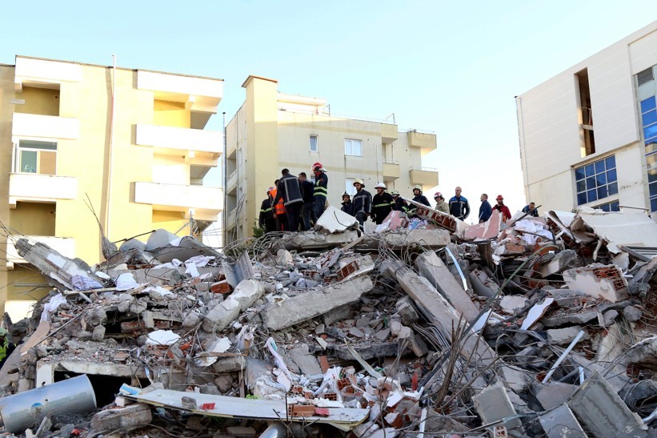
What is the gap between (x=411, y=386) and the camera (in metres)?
7.05

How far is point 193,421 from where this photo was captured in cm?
626

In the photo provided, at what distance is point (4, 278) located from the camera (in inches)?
785

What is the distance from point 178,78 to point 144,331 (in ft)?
53.0

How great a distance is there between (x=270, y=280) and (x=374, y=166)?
1897 cm

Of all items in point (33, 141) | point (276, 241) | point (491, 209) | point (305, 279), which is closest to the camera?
point (305, 279)

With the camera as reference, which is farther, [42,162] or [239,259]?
[42,162]

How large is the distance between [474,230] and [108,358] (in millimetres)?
6024

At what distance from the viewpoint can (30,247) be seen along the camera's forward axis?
9.53 metres

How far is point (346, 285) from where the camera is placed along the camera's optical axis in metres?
8.39

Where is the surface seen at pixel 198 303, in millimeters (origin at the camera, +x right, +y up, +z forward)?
(-1638, -1066, 8349)

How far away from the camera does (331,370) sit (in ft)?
23.7

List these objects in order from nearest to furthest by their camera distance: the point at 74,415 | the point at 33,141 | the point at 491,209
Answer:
1. the point at 74,415
2. the point at 491,209
3. the point at 33,141

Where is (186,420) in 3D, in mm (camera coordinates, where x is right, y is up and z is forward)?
(-1355, -1934, 6296)

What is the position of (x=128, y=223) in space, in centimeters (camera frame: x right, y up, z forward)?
(-642, -13, 2137)

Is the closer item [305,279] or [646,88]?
[305,279]

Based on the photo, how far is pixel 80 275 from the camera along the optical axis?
29.7 ft

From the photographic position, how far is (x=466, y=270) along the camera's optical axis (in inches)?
361

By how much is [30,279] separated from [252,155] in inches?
362

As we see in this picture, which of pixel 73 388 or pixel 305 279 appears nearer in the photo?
pixel 73 388

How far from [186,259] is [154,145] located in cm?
1244

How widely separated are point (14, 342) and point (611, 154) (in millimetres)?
19322

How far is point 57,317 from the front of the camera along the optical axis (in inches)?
318
